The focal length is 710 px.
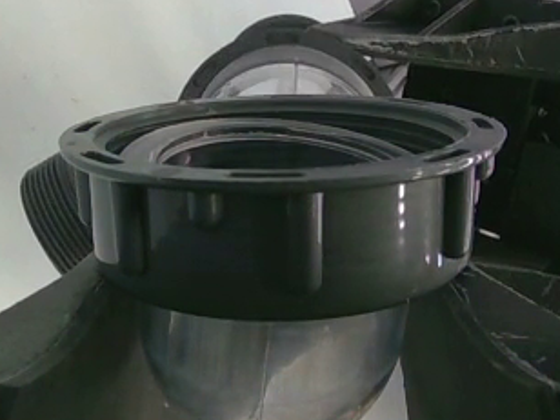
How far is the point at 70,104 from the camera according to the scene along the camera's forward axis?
46.5cm

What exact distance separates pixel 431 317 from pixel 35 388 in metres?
0.06

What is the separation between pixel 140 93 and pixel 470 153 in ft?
1.45

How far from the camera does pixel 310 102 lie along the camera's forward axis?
141 millimetres

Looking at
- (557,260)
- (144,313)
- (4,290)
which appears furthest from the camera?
(4,290)

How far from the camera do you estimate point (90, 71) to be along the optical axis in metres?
0.48

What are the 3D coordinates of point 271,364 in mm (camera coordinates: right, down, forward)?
(-1, 22, 106)

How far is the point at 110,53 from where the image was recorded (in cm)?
49.7

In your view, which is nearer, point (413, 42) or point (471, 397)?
point (471, 397)

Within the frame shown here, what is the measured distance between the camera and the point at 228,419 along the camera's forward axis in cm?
11.2

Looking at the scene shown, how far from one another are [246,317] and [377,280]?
0.70 inches

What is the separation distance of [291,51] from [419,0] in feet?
0.20

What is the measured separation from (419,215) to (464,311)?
0.01 m

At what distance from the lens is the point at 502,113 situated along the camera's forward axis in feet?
0.82

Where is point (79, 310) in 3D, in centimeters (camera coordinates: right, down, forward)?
(-2.7, 1.3, 9.9)

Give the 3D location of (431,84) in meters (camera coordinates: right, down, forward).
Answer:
(0.054, -0.044, 0.251)

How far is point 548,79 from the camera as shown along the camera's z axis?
0.22 metres

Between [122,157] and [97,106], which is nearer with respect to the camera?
[122,157]

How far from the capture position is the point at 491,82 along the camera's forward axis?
248 mm

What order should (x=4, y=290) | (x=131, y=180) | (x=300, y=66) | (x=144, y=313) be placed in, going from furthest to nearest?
(x=4, y=290)
(x=300, y=66)
(x=144, y=313)
(x=131, y=180)

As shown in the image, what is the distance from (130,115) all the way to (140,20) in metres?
0.41

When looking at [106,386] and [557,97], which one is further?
[557,97]

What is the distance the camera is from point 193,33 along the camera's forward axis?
576 millimetres
